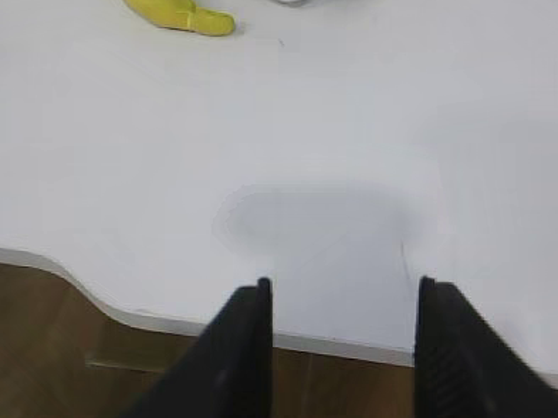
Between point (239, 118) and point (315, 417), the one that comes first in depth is point (239, 118).
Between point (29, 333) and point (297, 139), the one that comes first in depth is point (297, 139).
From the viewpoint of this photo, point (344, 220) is 37 centimetres away.
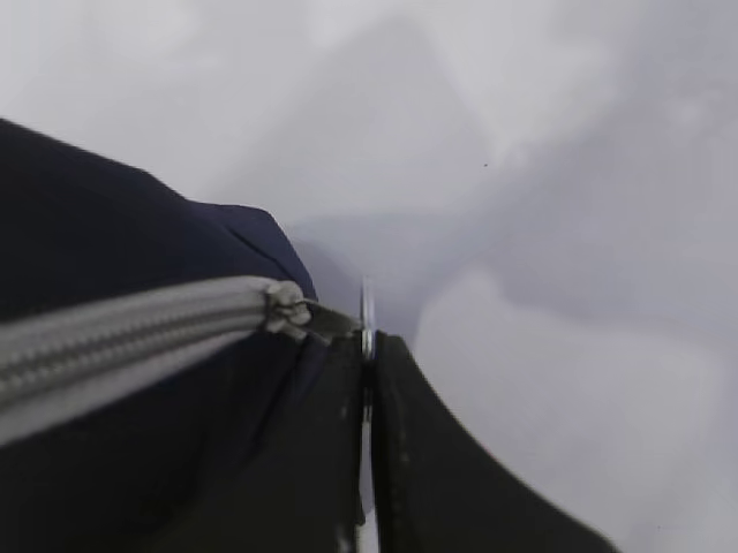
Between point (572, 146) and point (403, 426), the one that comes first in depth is point (403, 426).
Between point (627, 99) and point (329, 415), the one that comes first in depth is point (329, 415).
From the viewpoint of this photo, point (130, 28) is 33 centimetres away.
